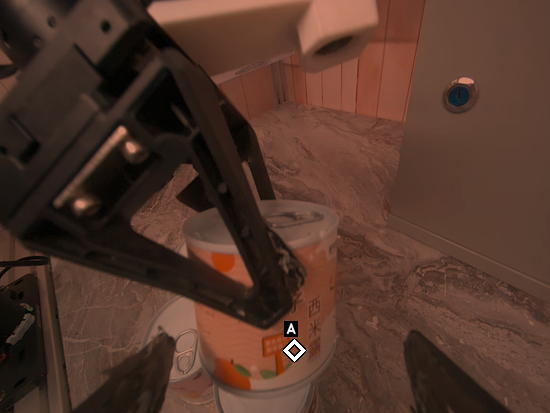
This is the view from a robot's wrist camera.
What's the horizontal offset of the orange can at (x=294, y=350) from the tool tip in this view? 4 mm to the right
